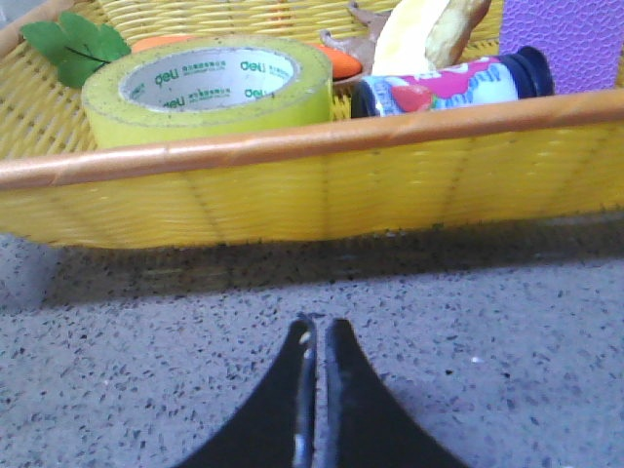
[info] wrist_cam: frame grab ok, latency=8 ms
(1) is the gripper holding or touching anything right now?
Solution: it doesn't look like the gripper is holding anything.
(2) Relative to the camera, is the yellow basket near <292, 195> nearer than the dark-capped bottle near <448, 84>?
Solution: Yes.
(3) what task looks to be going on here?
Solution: probably picking or sorting items
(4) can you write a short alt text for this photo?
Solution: a yellow basket of mixed items sits on a speckled grey surface.
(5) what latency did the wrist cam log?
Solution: the log shows a latency of 8 ms.
